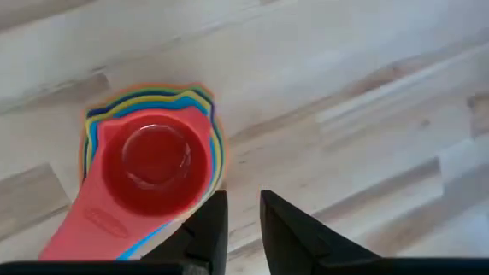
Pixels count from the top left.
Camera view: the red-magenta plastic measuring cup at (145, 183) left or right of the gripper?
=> left
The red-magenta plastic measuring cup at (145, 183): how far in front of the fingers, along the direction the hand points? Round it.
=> 4 centimetres
